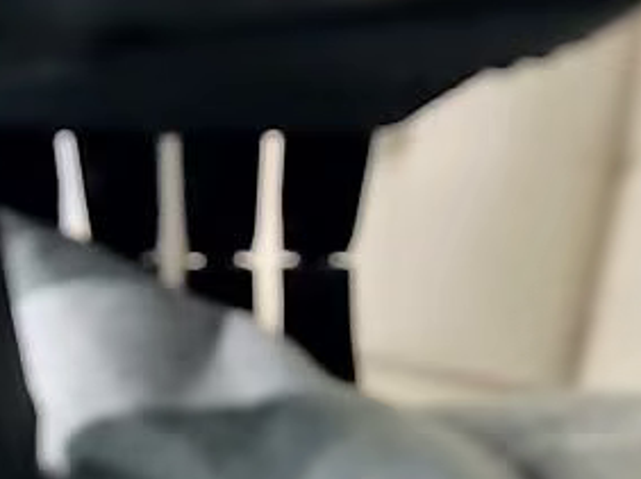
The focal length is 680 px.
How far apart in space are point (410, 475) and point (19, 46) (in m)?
0.062

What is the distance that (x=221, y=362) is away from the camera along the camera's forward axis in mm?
88

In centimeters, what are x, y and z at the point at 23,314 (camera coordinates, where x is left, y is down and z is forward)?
(4.0, 1.0, 8.8)

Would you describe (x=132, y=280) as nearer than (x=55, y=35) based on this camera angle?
No

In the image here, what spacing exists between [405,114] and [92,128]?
0.035 m

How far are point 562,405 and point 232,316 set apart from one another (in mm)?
45

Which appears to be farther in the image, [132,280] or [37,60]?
[132,280]

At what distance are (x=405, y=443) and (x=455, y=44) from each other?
0.045 m

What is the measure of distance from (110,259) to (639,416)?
7.4 cm

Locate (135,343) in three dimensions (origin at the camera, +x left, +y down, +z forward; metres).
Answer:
(0.025, 0.014, 0.089)

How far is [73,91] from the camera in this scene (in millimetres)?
65

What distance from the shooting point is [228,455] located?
81mm

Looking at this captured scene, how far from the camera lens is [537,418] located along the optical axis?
9.3cm

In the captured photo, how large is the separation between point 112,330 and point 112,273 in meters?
0.010

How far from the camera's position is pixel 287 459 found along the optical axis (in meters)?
0.081

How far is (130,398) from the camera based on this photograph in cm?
8.4

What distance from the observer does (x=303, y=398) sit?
0.279 feet

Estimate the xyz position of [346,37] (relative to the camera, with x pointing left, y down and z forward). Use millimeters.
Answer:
(-2, -18, 63)

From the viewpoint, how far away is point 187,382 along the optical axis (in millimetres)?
86

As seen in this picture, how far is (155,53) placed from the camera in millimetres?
60
